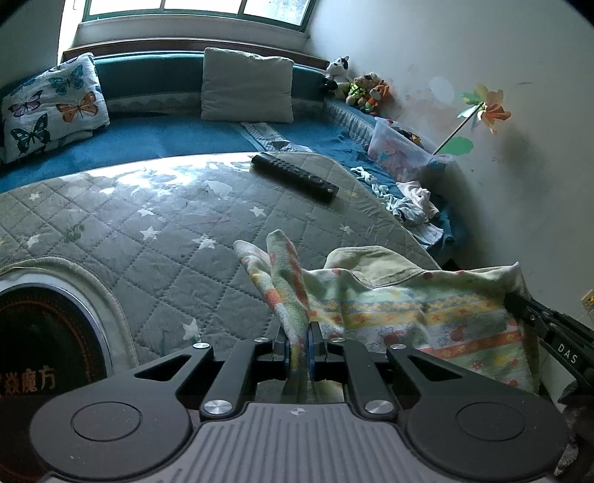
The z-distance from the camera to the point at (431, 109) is 1.32 m.
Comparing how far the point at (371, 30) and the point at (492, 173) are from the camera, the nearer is the point at (492, 173).
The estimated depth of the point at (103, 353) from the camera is 0.19 m.
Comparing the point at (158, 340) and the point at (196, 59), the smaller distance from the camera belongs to the point at (158, 340).
